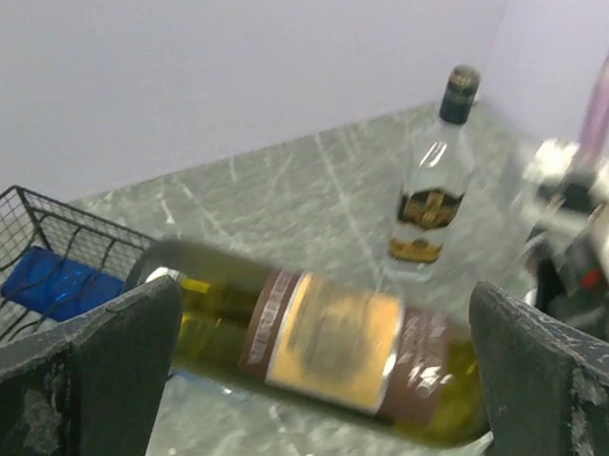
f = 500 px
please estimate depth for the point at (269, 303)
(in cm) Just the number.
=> 26.2
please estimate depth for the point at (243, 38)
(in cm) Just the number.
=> 66.7
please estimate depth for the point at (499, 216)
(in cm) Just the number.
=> 72.9
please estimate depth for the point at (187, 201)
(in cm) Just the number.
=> 71.0
